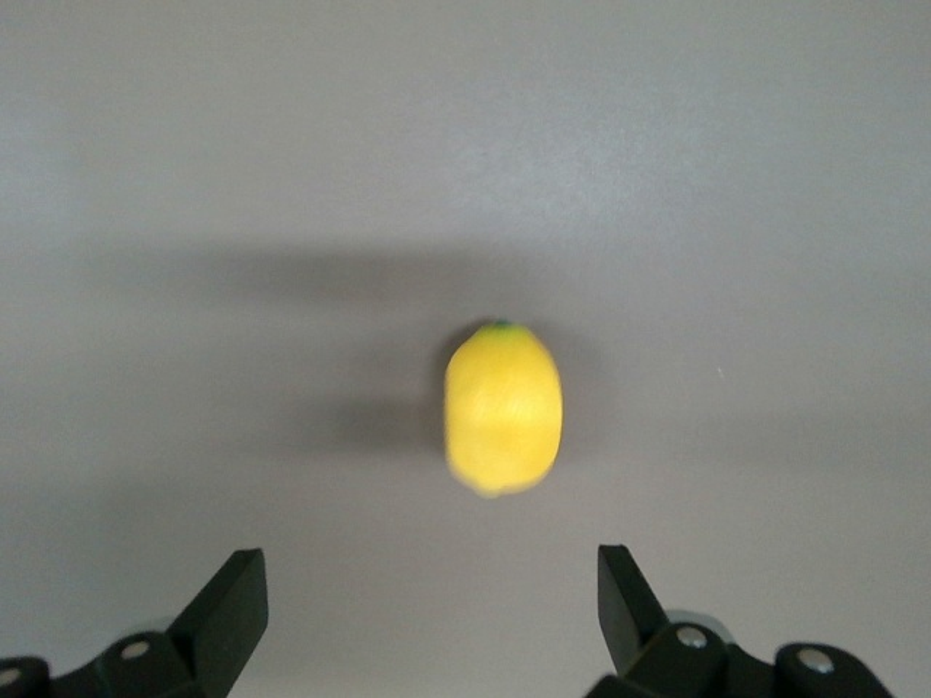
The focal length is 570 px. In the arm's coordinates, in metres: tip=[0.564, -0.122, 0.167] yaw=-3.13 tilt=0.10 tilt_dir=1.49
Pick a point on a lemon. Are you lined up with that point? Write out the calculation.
Lemon: at (502, 377)
Going straight down, the gripper lands at: (447, 419)
Gap right in the picture ≈ 0.026 m
Gap up in the picture ≈ 0.023 m
Picture right, in the arm's axes = (cos(yaw), sin(yaw)) = (cos(-3.13), sin(-3.13)) = (-1.000, -0.012)
Picture up, in the arm's axes = (-sin(yaw), cos(yaw)) = (0.012, -1.000)
Move = gap right × picture right + gap up × picture up = 0.026 × (-1.000, -0.012) + 0.023 × (0.012, -1.000) = (-0.026, -0.023) m
Target = tip + move = (0.564, -0.122) + (-0.026, -0.023) = (0.538, -0.145) m
Distance to move = √((-0.026)² + (-0.023)²) = 0.035 m
Lined up (within 0.02 m)? 0.035 ≥ 0.02, so no
